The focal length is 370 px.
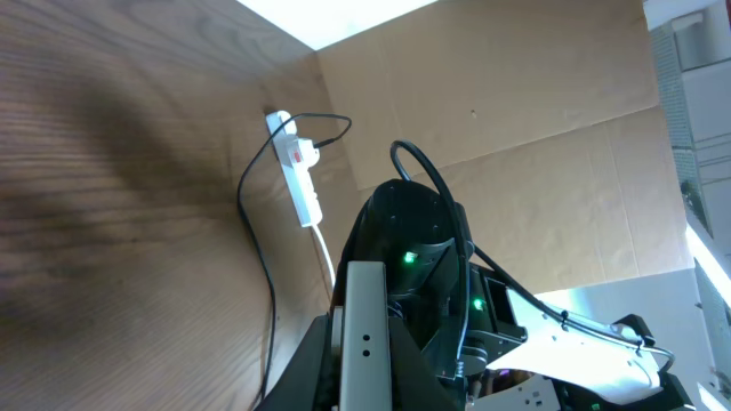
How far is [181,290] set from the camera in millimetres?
364

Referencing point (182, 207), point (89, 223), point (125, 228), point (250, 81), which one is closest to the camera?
point (89, 223)

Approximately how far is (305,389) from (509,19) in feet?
3.299

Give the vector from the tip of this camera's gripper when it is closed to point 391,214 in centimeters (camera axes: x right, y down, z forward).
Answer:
(1.5, -2.8, 14.1)

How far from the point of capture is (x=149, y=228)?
347mm

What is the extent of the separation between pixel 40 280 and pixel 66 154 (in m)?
0.100

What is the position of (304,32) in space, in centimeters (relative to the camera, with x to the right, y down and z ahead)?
(-15.3, -41.3, 88.1)

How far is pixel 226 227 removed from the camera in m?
0.458

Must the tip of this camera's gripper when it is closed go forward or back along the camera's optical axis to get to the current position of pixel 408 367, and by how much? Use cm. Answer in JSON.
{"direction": "back", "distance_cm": 2.8}

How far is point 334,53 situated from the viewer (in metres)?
1.008

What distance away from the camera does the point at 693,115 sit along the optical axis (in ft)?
8.377

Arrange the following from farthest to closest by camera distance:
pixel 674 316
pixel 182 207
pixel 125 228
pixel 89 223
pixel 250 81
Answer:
1. pixel 674 316
2. pixel 250 81
3. pixel 182 207
4. pixel 125 228
5. pixel 89 223

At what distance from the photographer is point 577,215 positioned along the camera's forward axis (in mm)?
925

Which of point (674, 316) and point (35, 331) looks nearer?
point (35, 331)

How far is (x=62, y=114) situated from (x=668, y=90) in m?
3.481

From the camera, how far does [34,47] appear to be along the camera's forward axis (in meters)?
0.287

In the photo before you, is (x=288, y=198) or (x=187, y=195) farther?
(x=288, y=198)

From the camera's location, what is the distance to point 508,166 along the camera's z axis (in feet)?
3.094

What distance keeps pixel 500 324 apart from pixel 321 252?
1.544ft

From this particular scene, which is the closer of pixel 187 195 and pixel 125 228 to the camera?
pixel 125 228

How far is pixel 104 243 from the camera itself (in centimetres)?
30.0

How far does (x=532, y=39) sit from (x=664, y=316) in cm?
271.6

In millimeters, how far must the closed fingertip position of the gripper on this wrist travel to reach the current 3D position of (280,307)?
463

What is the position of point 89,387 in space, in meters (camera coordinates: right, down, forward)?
(-0.199, 0.130, 0.262)

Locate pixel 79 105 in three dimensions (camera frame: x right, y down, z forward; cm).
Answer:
(-24.5, -8.5, 31.1)

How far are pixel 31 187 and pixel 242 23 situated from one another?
0.496m

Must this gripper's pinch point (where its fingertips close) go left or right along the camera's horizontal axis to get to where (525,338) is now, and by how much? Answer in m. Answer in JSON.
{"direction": "right", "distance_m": 0.123}
